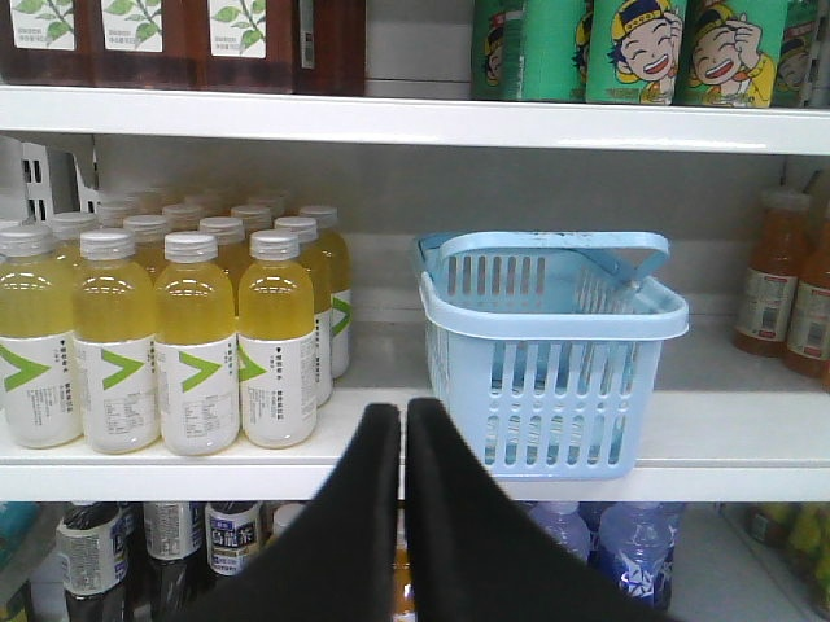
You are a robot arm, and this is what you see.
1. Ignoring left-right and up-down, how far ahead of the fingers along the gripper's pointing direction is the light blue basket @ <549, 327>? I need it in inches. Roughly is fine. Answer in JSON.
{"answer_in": 12}
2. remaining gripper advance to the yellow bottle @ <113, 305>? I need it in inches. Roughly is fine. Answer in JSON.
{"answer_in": 14}
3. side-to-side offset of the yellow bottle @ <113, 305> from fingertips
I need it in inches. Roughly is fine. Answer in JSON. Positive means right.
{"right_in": -9}
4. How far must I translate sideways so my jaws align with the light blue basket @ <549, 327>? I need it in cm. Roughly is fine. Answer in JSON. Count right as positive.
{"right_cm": 11}
